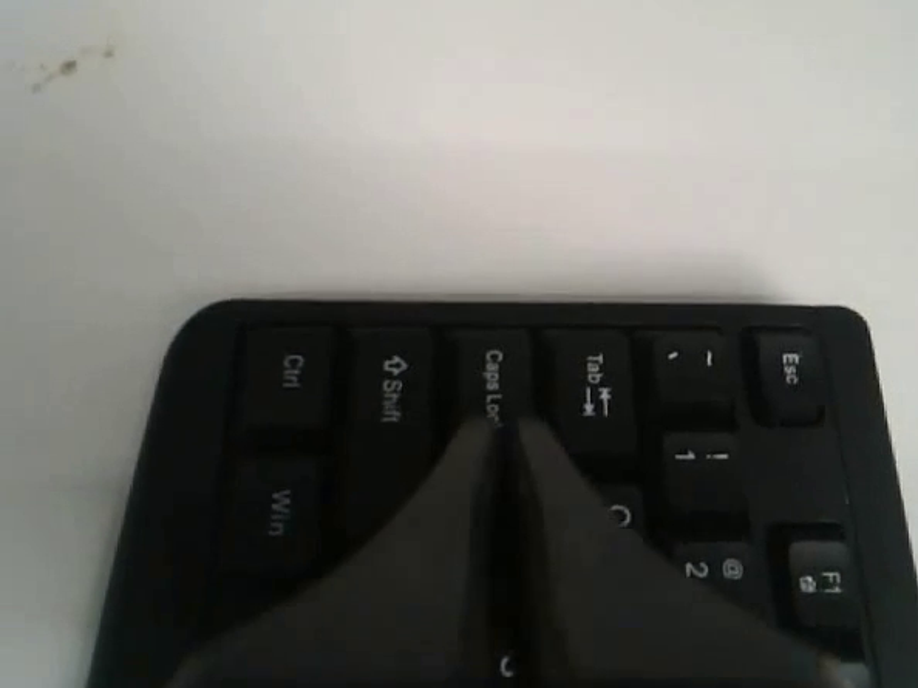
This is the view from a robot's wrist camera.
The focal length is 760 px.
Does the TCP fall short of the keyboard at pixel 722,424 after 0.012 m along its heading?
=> yes
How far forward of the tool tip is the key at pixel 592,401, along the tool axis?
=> Looks like 25 mm.
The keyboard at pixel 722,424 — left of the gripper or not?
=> no
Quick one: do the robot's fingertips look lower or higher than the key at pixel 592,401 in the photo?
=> The robot's fingertips are lower in the photo.
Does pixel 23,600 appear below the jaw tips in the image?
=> Yes.
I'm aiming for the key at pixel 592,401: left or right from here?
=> right
